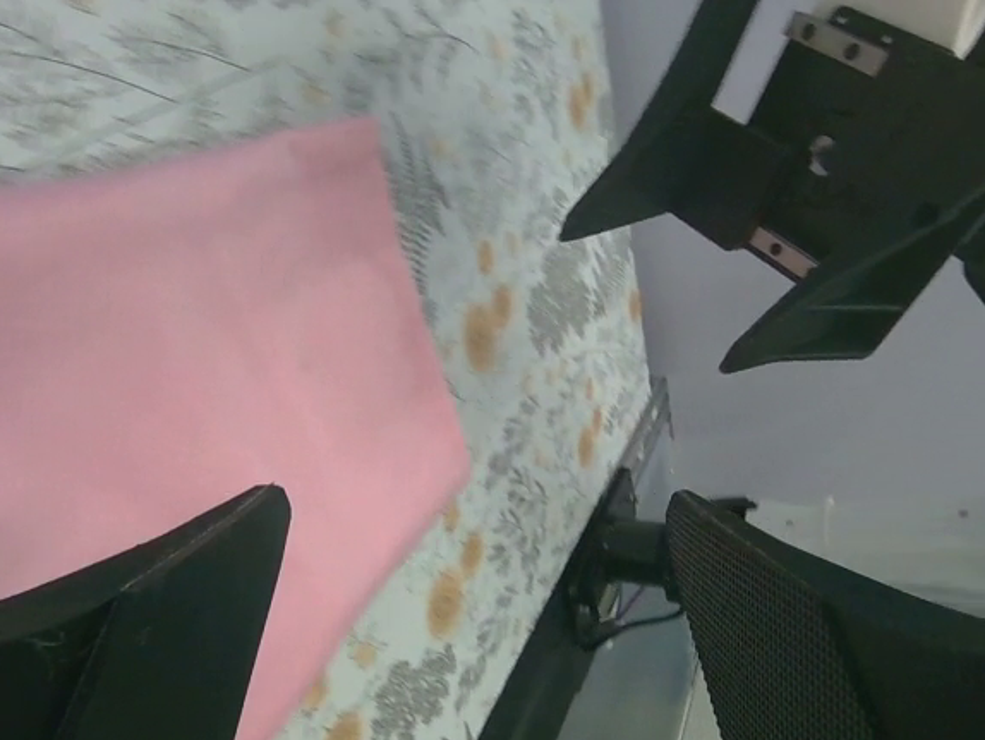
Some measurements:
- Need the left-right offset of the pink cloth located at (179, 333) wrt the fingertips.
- Left by 109 millimetres.
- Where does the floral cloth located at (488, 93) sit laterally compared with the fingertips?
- Right by 6 millimetres.
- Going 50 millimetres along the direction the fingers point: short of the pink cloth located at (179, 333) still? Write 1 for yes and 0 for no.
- 1
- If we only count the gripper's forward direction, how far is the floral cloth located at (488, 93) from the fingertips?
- 375 millimetres.
